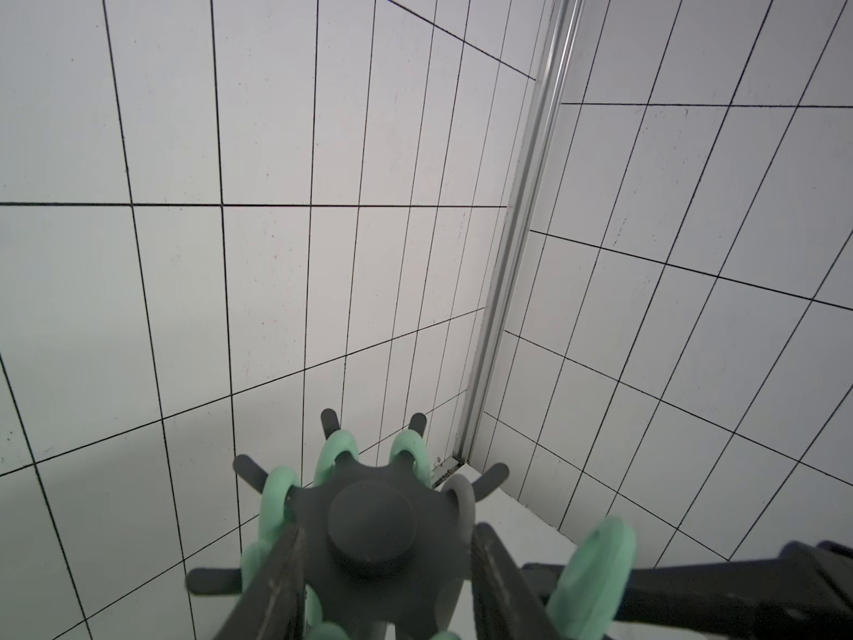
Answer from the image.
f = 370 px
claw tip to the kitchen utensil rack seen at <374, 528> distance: 0.004 metres
